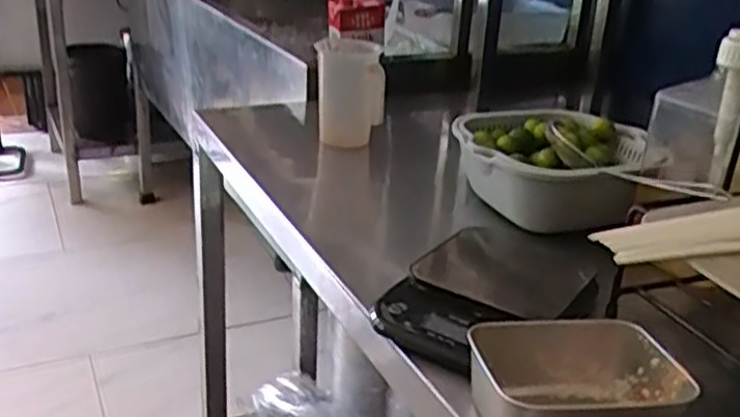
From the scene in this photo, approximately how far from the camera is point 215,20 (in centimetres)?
172.5

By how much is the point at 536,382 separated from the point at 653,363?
0.274 feet

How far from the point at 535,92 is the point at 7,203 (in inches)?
76.22

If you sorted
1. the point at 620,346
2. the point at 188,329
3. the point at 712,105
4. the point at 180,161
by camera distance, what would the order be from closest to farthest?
the point at 620,346 < the point at 712,105 < the point at 188,329 < the point at 180,161

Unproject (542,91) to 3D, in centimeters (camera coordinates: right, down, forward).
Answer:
(34.9, -23.6, 152.8)

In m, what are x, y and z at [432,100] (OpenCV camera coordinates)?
(0.114, -0.198, 1.379)

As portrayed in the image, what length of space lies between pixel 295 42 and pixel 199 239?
1.021 metres

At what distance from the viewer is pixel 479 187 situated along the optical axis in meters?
0.806

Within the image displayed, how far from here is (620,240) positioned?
53.5 centimetres

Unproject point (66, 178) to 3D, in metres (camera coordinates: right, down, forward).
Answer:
(-1.103, -0.108, 2.752)

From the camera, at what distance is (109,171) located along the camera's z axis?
2.667 metres

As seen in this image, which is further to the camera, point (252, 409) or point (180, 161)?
point (180, 161)

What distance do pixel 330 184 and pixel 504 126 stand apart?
266 millimetres

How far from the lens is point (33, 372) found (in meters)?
1.714

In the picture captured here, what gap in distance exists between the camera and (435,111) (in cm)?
140.0

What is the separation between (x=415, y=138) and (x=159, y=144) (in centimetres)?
155.2

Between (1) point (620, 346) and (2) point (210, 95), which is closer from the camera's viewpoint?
(1) point (620, 346)

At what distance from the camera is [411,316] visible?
60.6 cm

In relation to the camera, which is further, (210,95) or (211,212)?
(210,95)

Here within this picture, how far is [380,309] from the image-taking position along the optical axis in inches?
24.33

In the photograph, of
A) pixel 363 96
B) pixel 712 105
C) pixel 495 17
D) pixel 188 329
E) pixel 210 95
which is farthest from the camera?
pixel 210 95

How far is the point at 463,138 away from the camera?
828 millimetres

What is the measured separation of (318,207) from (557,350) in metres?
0.562
